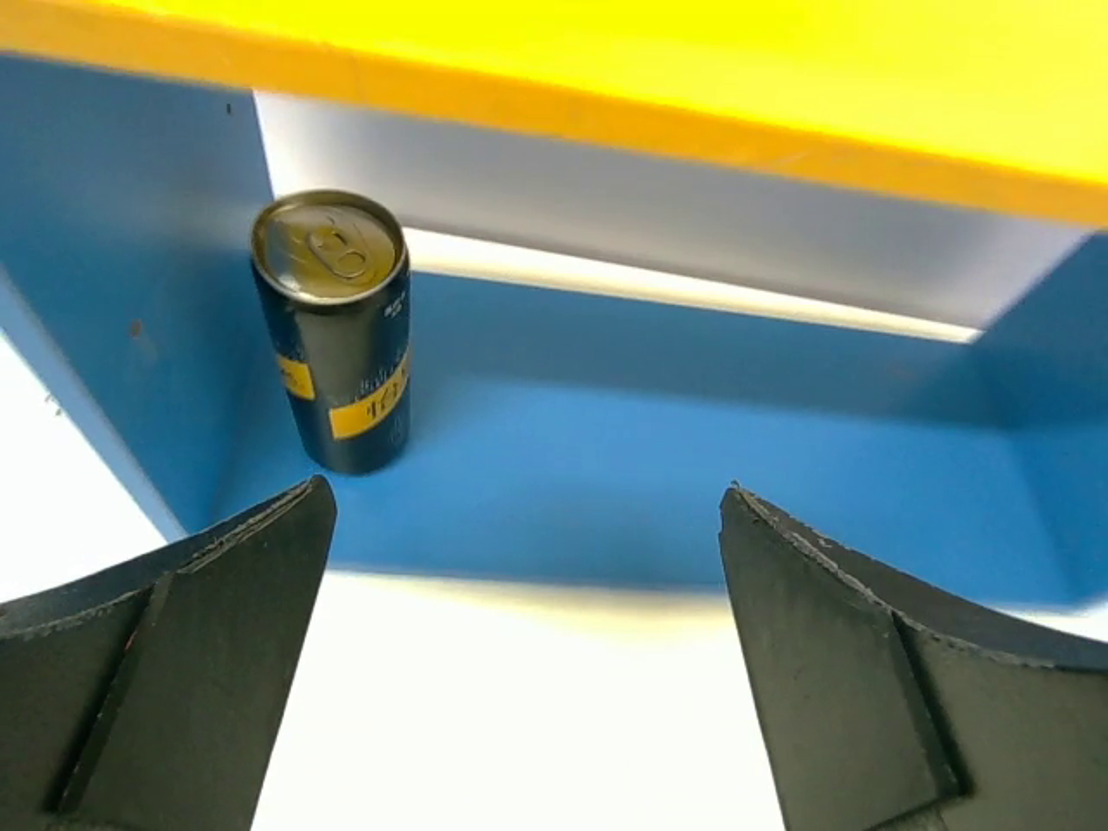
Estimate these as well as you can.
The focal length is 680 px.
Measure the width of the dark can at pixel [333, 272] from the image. ~5.2 centimeters
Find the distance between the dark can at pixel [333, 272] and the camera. ~24.0 centimeters
